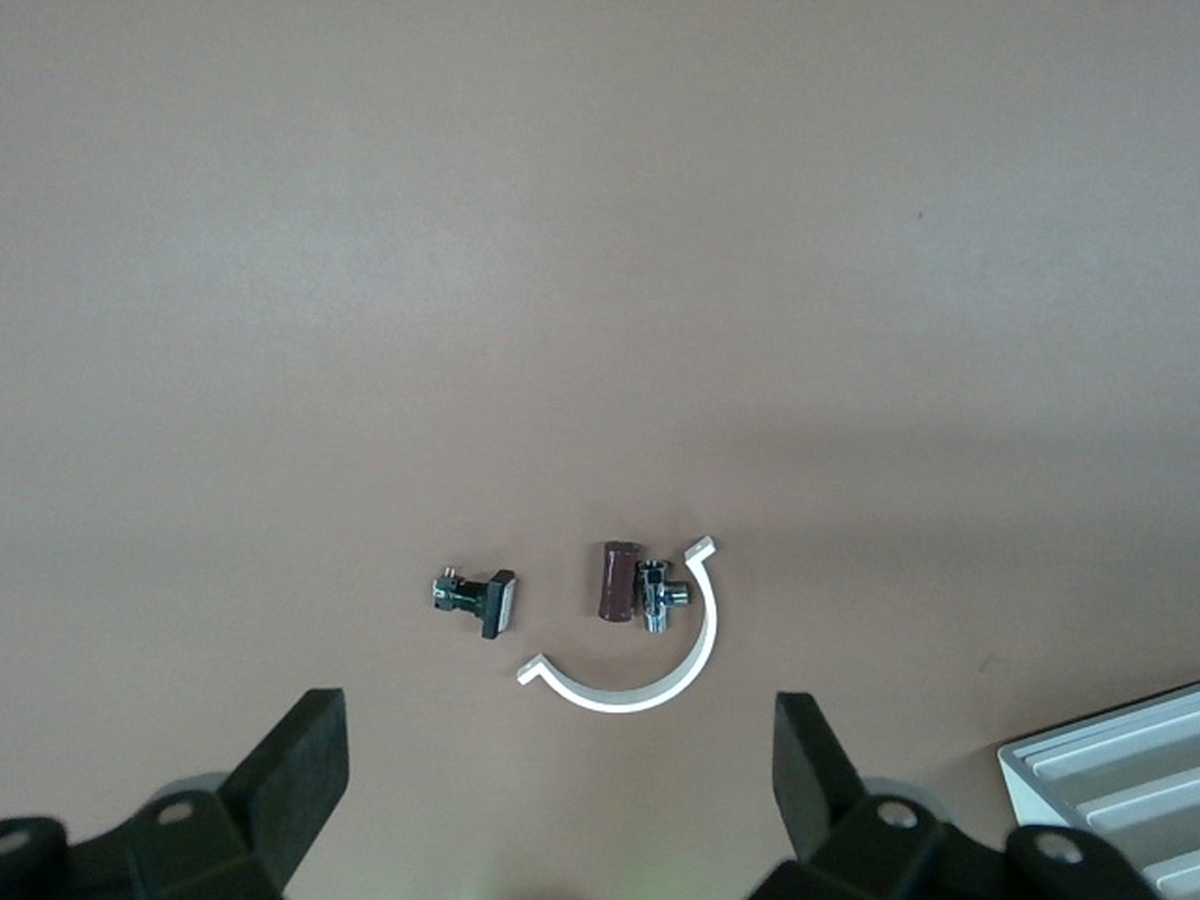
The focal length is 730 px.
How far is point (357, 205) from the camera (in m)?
0.561
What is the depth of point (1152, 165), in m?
0.559
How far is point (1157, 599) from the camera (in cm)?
62.0
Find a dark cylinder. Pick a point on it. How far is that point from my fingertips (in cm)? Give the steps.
Where the fingertips would meet: pixel (560, 732), depth ~ 16.4 cm
Dark cylinder: pixel (619, 552), depth ~ 58.3 cm
Ahead = object depth - fingertip depth = 58.3 - 16.4 = 41.9 cm
Right of the fingertips ~ 2.1 cm
Down from the fingertips ~ 1.3 cm
Straight-line distance = sqrt(ahead**2 + right**2 + down**2) = sqrt(41.9**2 + 2.1**2 + 1.3**2) = 42.0 cm
